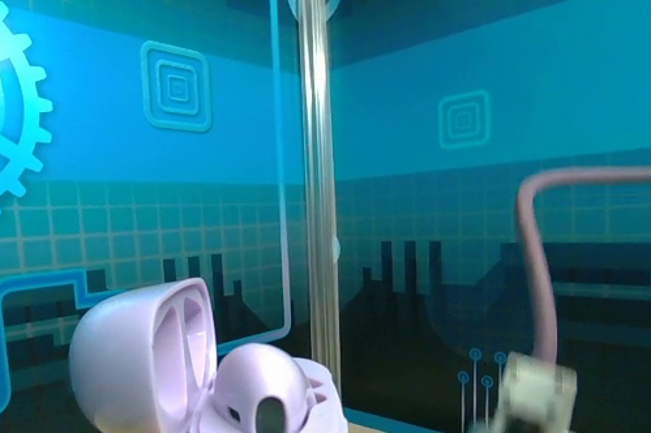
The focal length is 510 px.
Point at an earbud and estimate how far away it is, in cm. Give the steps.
Pixel: (260, 395)
Edges: (214, 389), (308, 389)
Size in pixels = 308 - 214 = 94 px
True size ≈ 1.2 cm
Distance = focal length × true size / size in pixels = 510 × 1.2 / 94 = 6.5 cm
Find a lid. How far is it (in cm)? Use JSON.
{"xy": [141, 360], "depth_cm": 6.5}
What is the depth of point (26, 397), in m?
0.583
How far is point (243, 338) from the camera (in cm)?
81.8
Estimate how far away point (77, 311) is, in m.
0.624
